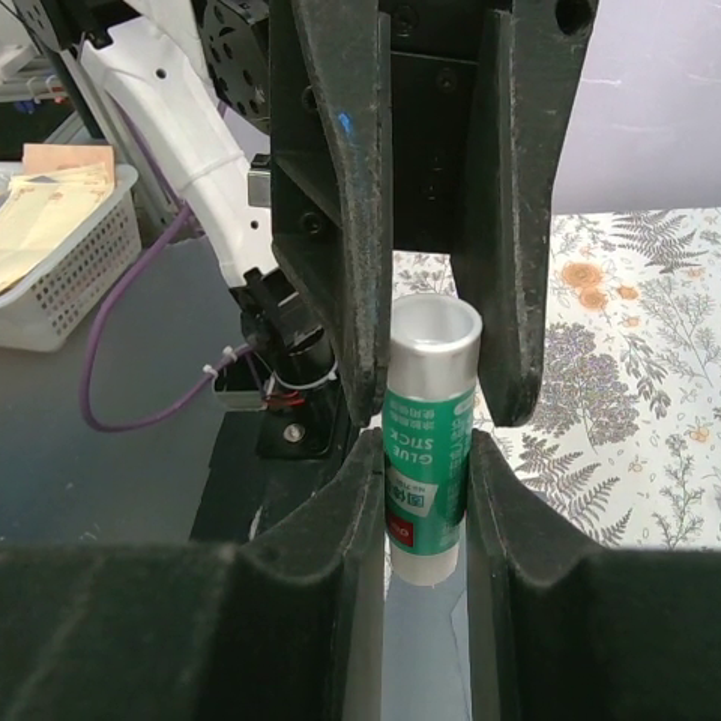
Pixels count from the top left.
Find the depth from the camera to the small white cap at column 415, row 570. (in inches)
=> 5.5
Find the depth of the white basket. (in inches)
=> 23.9
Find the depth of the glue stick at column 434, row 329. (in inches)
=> 4.3
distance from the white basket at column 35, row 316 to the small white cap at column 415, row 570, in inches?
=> 24.9
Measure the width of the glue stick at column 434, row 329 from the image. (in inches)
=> 0.7
